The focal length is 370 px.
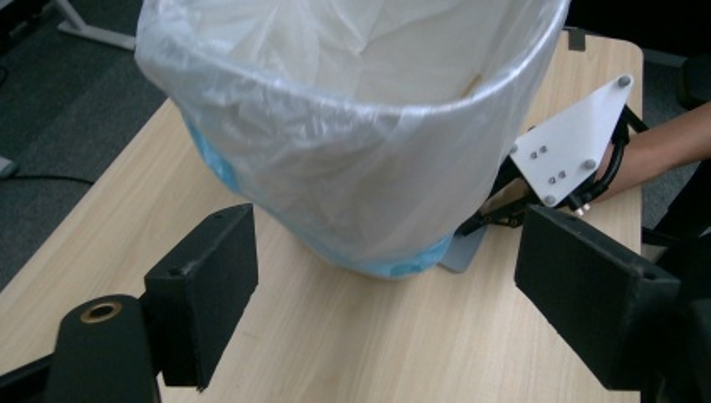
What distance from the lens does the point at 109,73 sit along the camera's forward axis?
1.558 m

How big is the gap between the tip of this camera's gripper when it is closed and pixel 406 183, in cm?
6.3

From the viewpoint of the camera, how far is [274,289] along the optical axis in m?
0.359

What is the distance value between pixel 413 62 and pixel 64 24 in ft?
7.095

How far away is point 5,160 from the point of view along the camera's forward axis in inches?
51.43

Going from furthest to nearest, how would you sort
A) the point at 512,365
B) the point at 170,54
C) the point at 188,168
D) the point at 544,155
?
the point at 188,168
the point at 512,365
the point at 544,155
the point at 170,54

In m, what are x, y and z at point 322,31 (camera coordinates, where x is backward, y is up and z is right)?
(-0.311, 0.146, -0.028)

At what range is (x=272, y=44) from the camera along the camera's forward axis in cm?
25.9

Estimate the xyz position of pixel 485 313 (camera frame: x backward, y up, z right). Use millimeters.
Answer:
(-335, -103, 120)

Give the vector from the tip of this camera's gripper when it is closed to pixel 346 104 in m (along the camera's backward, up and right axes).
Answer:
(-0.033, 0.046, -0.013)

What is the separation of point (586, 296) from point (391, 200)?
0.384 feet

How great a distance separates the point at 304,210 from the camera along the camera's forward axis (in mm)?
220

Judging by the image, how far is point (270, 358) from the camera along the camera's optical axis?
32.8 centimetres

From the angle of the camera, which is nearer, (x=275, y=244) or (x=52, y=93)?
(x=275, y=244)

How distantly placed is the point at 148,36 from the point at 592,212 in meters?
0.412

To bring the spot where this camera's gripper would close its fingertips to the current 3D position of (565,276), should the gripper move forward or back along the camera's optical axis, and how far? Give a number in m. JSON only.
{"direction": "back", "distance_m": 0.031}

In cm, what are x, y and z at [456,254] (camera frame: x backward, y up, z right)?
(-35.3, -5.1, 9.8)

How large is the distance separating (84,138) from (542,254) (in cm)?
170.0

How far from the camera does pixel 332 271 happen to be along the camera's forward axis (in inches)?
14.35

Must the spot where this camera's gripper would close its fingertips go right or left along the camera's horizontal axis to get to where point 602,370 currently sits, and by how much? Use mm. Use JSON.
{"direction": "right", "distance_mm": 39}

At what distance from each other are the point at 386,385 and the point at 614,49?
1.717 feet

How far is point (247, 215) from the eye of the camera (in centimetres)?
9.4

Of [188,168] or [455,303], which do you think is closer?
[455,303]

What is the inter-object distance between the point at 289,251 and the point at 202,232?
0.302m

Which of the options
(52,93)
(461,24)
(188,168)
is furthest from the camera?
(52,93)

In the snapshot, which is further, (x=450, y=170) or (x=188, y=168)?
(x=188, y=168)

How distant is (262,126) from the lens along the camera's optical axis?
16.5cm
